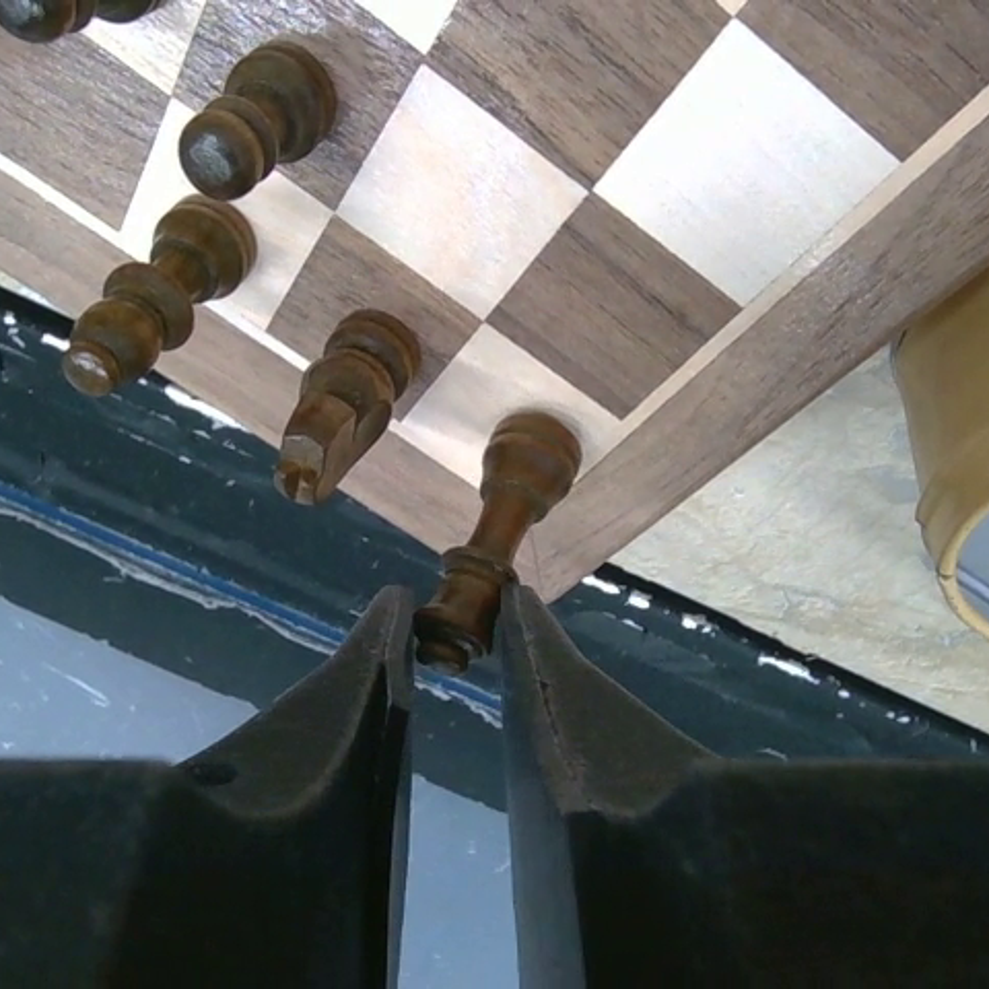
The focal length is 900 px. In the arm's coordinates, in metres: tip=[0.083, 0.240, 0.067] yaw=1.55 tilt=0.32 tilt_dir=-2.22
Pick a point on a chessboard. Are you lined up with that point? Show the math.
Chessboard: at (654, 196)
Spot straight below the gripper: (458, 600)
Gap right in the picture ≈ 0.022 m
Gap up in the picture ≈ 0.057 m
Picture right, in the arm's axes = (cos(yaw), sin(yaw)) = (cos(1.55), sin(1.55)) = (0.021, 1.000)
Picture up, in the arm's axes = (-sin(yaw), cos(yaw)) = (-1.000, 0.021)
Move = gap right × picture right + gap up × picture up = 0.022 × (0.021, 1.000) + 0.057 × (-1.000, 0.021) = (-0.057, 0.023) m
New position = tip + move = (0.083, 0.240) + (-0.057, 0.023) = (0.026, 0.263) m
Distance to move = √((-0.057)² + 0.023²) = 0.061 m
Lined up (within 0.02 m)? 0.061 ≥ 0.02, so no
